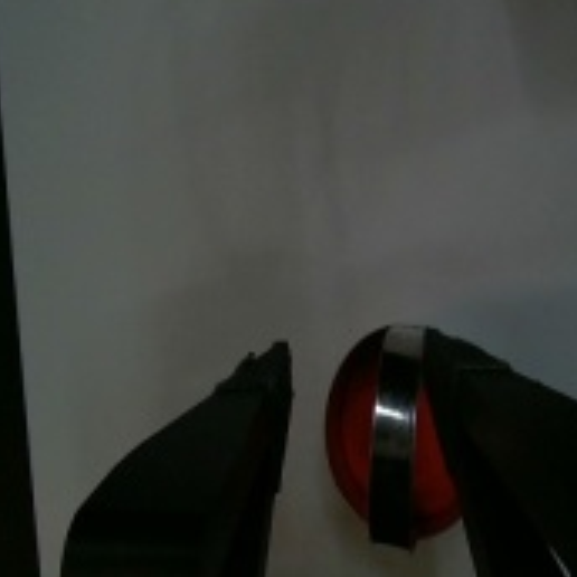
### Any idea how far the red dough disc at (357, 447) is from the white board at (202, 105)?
Best guess: 140 millimetres.

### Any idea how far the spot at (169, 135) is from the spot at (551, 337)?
Best guess: 184 millimetres.

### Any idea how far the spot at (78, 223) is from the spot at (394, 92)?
Best guess: 159 millimetres.

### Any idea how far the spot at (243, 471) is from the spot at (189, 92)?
Best guess: 194 millimetres.

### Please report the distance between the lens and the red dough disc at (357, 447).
Estimated at 201 millimetres.

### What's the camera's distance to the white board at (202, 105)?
It's roughly 254 millimetres from the lens.

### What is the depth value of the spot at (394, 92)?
Around 229 millimetres.

